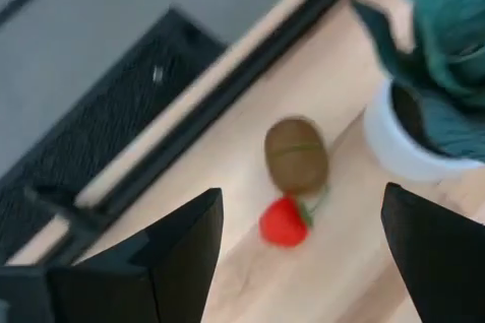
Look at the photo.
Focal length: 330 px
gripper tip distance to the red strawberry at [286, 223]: 15.3 cm
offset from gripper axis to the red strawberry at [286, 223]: right by 0.2 cm and down by 9.1 cm
